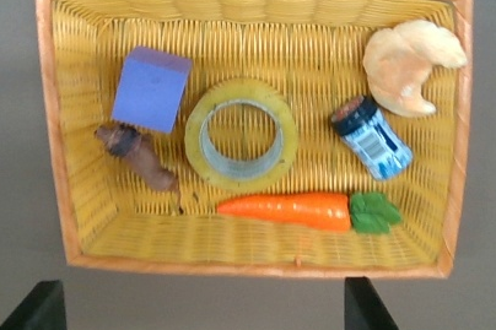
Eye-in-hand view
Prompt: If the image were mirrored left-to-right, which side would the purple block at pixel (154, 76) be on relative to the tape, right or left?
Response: Right.

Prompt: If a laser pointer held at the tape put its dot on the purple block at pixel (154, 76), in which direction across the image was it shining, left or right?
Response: Left.

